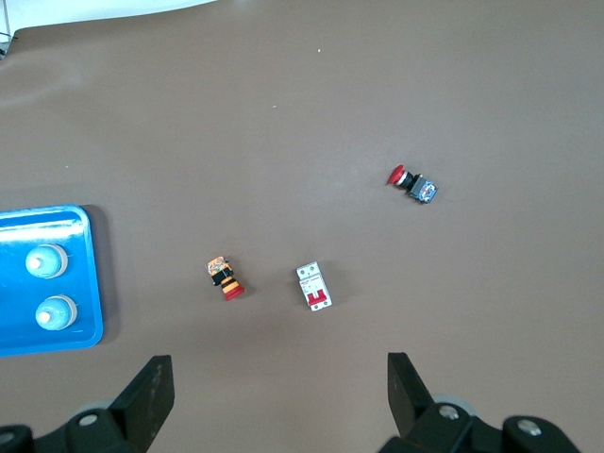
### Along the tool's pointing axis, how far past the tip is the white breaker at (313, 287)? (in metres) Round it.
0.43 m

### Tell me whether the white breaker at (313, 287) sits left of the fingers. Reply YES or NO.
NO

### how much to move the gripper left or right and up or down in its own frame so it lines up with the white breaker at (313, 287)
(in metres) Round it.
0.03 m to the right and 0.09 m down

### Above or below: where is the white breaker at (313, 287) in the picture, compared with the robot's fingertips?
above

